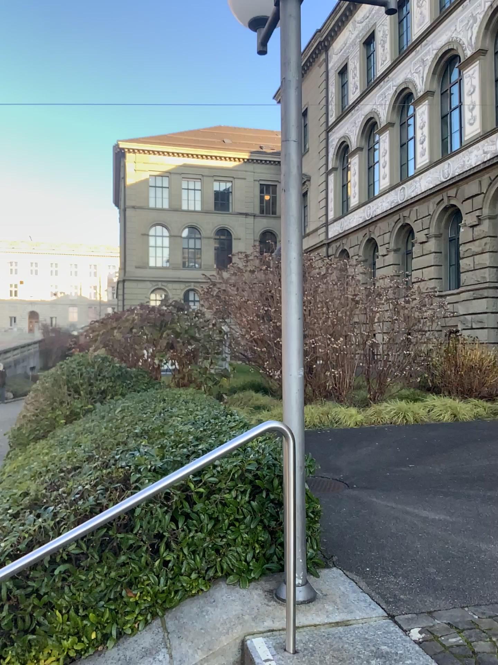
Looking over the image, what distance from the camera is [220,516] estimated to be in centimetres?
317

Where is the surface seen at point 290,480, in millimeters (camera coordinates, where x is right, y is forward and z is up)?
(182, 2377, -663)

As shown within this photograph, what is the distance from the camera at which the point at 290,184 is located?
9.18 feet

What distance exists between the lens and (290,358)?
9.37 ft

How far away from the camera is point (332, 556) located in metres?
3.43

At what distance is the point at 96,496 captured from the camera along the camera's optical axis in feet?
10.7

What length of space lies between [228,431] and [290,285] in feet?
4.95

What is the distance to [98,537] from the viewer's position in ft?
9.80

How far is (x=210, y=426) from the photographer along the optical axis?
404cm

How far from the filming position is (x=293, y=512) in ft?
7.84

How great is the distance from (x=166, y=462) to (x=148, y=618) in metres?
0.91

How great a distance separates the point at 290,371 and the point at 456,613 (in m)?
1.39

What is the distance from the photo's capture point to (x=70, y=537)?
7.51 feet

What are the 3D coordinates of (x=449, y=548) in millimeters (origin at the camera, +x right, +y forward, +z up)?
(1270, 3518, -1408)

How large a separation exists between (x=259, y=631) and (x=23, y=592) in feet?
4.25

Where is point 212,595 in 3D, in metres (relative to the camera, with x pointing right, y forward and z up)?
(-0.19, 2.93, -1.42)

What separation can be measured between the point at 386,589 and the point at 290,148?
233 centimetres
